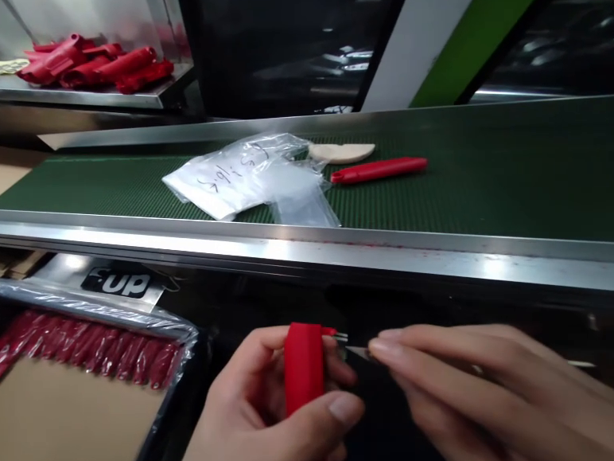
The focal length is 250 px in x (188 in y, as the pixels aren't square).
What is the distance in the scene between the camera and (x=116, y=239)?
337mm

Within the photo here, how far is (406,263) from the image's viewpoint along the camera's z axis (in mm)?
300

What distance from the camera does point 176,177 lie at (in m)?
0.41

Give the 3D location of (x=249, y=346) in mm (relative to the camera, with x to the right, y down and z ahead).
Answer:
(-33, 90, 138)

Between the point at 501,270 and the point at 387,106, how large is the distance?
543mm

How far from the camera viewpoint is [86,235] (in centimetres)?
34.5

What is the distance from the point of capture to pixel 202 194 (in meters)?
0.38

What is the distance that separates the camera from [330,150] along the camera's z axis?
431 millimetres

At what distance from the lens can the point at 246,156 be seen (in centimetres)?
42.3

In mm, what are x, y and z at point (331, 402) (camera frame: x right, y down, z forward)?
(11, 105, 115)

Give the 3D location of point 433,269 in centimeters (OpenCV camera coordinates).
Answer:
(12.6, 5.5, 29.7)

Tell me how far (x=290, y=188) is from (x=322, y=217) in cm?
8.2

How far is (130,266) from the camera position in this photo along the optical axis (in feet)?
1.76

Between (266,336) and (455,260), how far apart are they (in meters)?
0.24

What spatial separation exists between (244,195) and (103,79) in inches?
13.38

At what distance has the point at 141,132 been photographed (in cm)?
55.6
